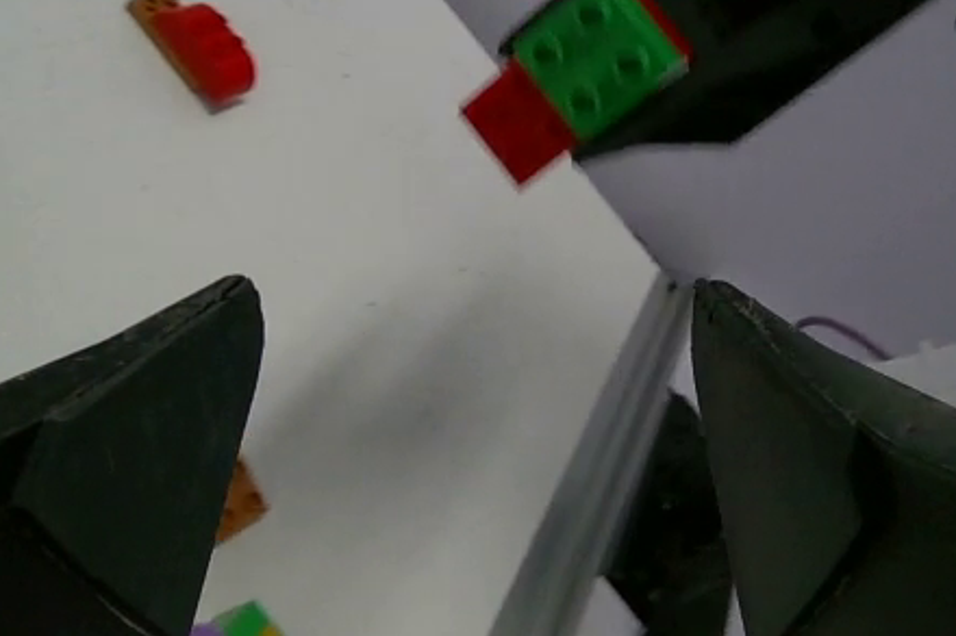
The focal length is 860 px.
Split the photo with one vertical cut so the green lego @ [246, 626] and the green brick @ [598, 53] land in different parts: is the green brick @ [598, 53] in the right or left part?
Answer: right
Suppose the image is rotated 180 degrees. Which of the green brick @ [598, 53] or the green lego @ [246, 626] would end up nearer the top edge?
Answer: the green lego
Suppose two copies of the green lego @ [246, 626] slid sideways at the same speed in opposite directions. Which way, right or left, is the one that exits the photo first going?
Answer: left
